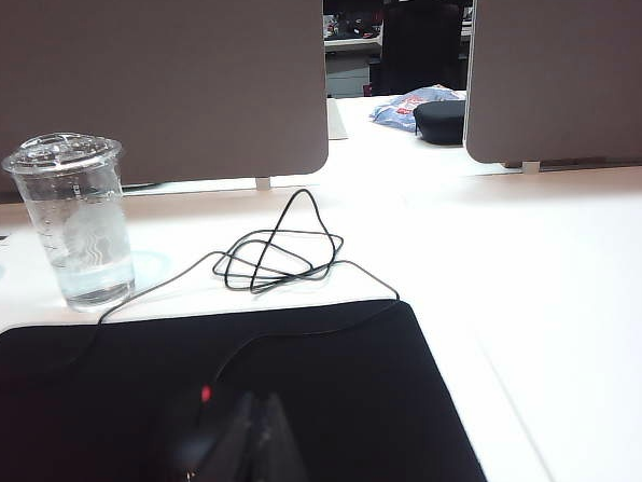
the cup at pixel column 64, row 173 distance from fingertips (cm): 36.6
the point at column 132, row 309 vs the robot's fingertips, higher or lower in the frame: higher
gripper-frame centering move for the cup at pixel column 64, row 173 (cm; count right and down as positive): [-19.6, 9.1]
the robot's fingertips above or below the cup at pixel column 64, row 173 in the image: below
